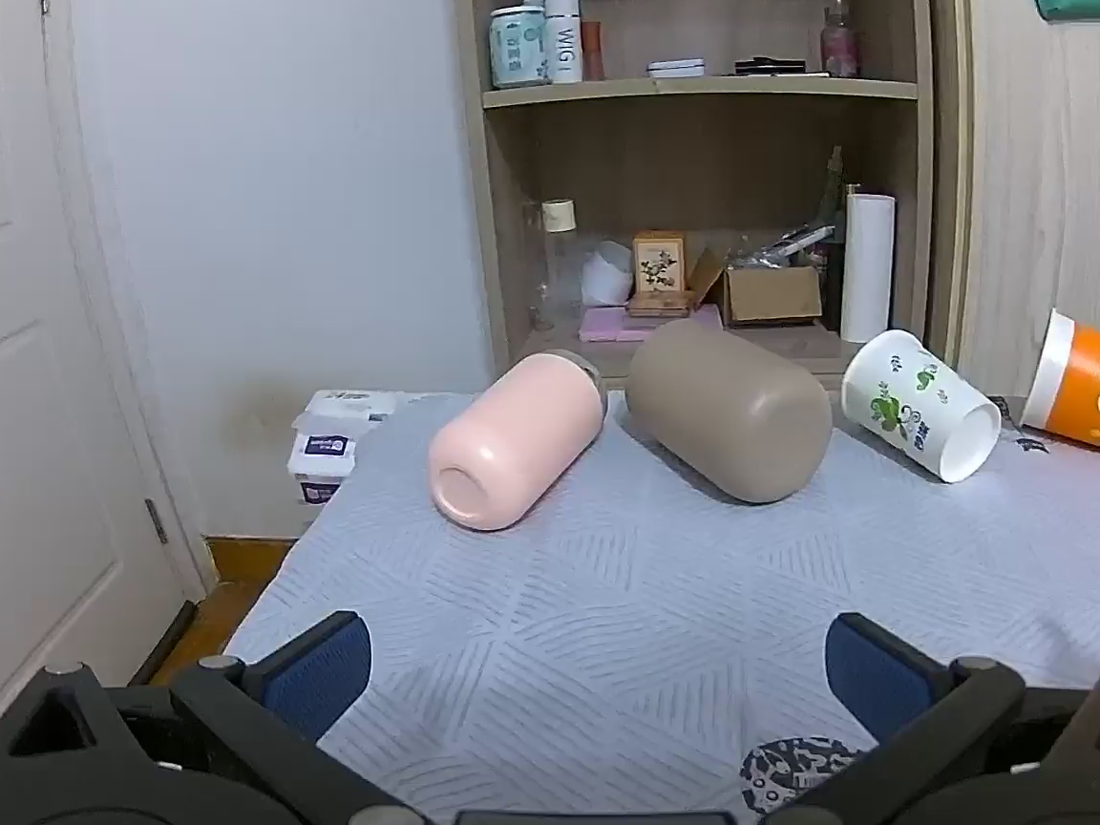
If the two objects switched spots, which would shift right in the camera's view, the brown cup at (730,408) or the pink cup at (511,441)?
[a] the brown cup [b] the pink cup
b
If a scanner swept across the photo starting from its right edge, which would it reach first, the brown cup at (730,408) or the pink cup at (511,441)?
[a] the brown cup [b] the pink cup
a
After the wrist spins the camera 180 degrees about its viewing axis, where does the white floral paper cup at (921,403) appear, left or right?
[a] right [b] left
b
